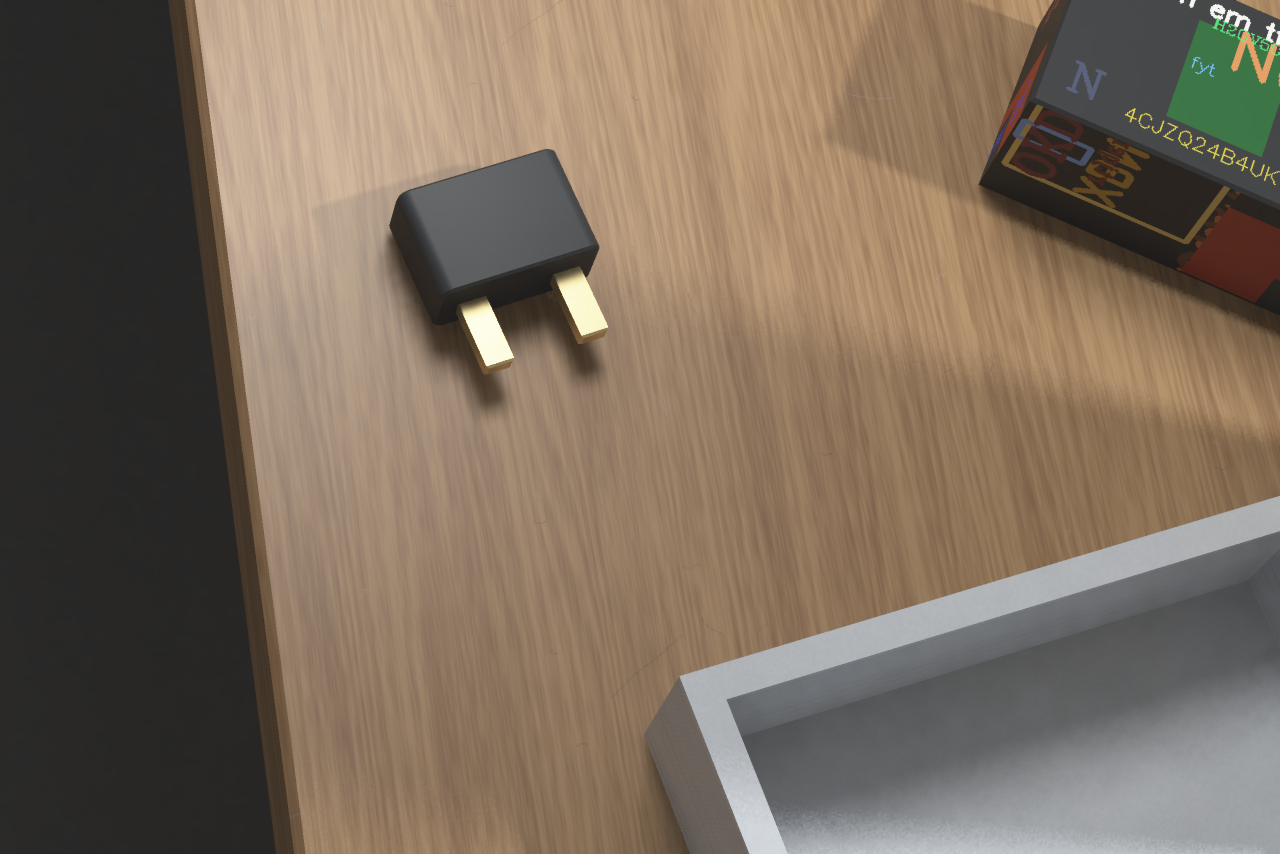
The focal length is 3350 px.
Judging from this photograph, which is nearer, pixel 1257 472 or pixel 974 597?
pixel 974 597

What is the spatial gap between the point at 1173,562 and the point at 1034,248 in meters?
0.096

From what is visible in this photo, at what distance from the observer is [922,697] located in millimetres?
697

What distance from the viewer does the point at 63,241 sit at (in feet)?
4.751

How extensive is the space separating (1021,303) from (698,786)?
0.149 m

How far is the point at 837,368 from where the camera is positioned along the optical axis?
0.728 meters

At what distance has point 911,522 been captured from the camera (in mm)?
716

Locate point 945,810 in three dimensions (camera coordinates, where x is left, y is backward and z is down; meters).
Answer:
(-0.063, -0.687, 0.079)

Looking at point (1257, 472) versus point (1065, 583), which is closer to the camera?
point (1065, 583)

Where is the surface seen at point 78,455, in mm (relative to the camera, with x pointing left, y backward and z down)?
(236, -1409, 12)

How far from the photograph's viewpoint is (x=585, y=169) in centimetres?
73.6

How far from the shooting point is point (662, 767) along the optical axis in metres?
0.678

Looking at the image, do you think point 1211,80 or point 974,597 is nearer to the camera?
point 974,597

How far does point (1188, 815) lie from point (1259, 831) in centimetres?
1.6

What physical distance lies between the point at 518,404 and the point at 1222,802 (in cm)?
16.9

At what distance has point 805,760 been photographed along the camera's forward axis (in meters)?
0.686

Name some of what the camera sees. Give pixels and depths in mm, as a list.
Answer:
- charger (499, 249): 704 mm

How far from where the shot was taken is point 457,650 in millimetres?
684
